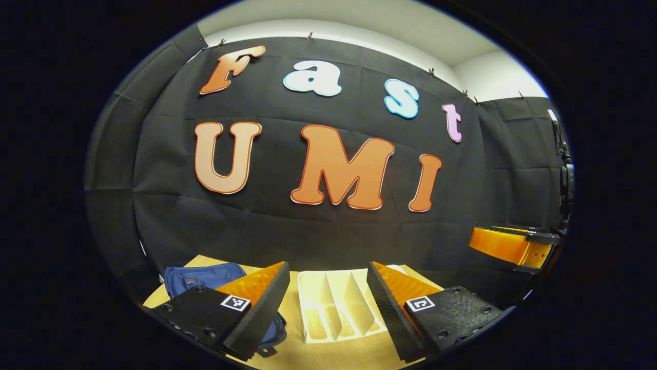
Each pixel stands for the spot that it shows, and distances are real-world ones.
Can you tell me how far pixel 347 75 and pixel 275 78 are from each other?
0.976 ft

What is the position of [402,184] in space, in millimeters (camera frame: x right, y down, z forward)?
(335, -16, 684)

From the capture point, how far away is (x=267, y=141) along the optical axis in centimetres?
54.7

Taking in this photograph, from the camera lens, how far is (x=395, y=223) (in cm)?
72.4

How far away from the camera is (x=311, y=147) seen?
0.573 m

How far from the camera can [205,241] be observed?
0.564 meters

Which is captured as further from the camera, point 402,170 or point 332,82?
point 402,170

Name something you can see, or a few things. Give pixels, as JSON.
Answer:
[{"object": "blue schoolbag", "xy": [203, 277]}, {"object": "table", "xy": [333, 354]}, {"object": "white bookshelf", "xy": [333, 306]}]

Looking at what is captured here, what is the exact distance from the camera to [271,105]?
0.519 meters

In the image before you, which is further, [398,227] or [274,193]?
[398,227]

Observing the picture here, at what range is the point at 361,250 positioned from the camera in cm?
72.2

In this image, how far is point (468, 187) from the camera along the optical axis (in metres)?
0.608

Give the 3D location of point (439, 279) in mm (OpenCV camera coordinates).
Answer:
(832, 782, 823)

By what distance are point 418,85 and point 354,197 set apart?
68.1 centimetres

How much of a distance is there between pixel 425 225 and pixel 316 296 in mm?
691

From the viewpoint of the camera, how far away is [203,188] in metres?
0.529

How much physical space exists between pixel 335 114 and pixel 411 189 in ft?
1.649

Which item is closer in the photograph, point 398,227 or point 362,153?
point 362,153
